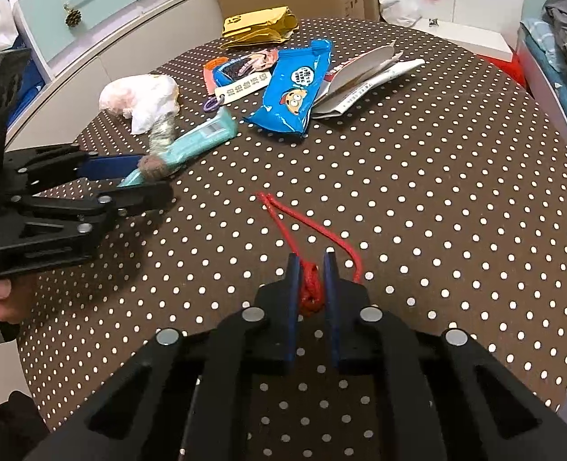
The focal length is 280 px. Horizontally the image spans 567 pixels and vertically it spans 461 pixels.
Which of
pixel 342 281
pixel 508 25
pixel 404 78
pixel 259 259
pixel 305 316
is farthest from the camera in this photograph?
pixel 508 25

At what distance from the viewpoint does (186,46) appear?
28.97 inches

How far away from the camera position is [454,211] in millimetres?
128

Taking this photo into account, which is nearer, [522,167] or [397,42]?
[522,167]

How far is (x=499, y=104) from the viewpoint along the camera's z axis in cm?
15.7

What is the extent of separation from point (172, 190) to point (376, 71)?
0.17 meters

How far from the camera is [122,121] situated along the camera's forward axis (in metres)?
0.28

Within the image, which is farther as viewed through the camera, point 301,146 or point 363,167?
point 301,146

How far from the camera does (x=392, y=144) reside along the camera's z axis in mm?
163

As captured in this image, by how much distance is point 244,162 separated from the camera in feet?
0.61

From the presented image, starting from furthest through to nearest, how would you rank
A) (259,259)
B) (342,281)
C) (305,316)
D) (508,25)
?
1. (508,25)
2. (259,259)
3. (305,316)
4. (342,281)

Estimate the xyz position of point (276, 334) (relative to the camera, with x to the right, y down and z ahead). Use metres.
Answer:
(-0.003, 0.030, 0.077)

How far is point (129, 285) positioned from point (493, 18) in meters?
1.65

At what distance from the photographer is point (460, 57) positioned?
0.20 metres

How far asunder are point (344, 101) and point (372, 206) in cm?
7.3

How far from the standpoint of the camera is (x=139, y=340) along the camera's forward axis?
134 millimetres

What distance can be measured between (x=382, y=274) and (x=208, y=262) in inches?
3.63

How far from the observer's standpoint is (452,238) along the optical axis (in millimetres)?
122

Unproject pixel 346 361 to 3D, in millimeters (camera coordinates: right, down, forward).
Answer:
(16, 36, 68)

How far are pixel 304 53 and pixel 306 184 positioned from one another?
12.6 centimetres

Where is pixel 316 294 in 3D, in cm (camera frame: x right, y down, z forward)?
(1.4, 2.8, 11.9)

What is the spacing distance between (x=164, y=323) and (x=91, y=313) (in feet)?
0.22

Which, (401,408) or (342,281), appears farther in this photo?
(342,281)
